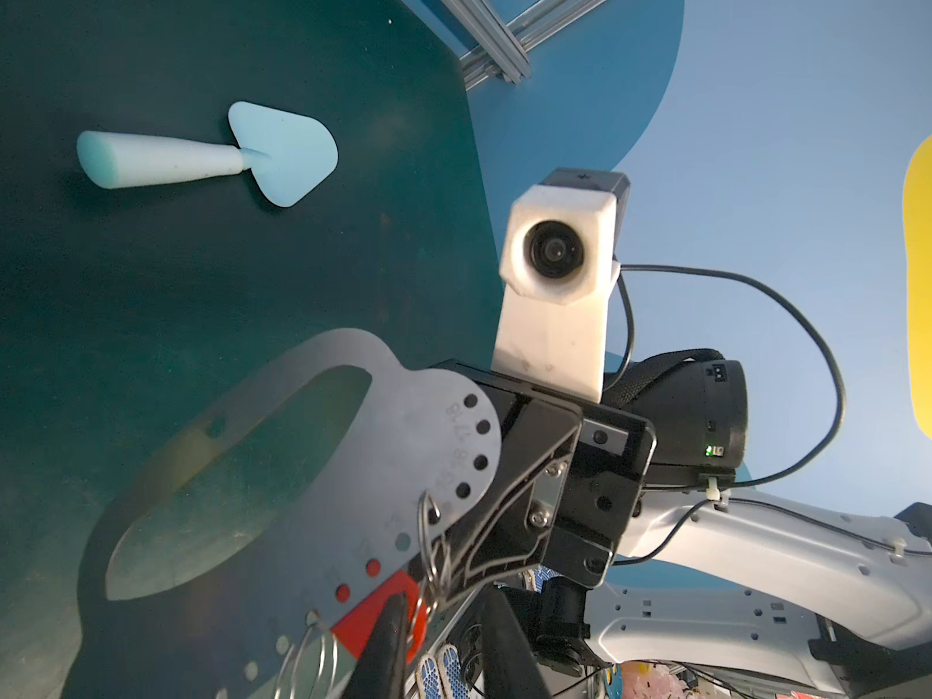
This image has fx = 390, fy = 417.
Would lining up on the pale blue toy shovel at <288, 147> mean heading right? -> no
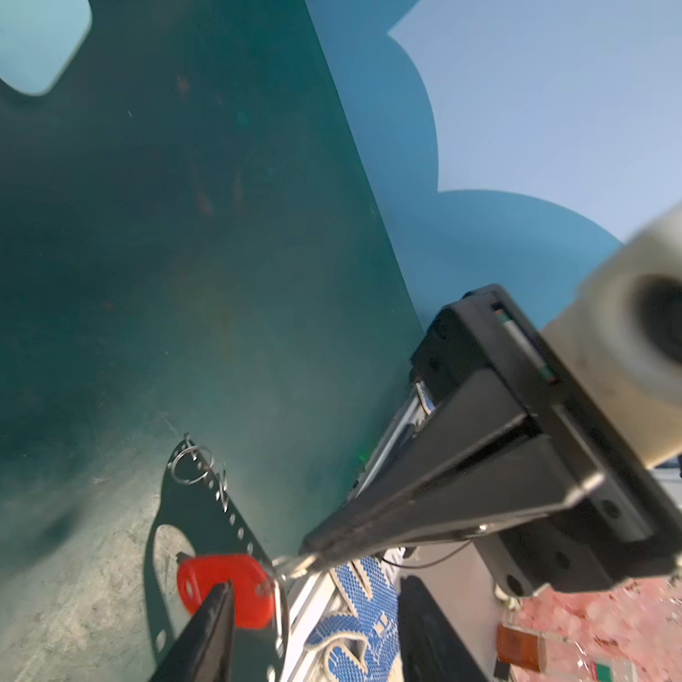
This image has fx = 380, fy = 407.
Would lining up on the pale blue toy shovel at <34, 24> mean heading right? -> no
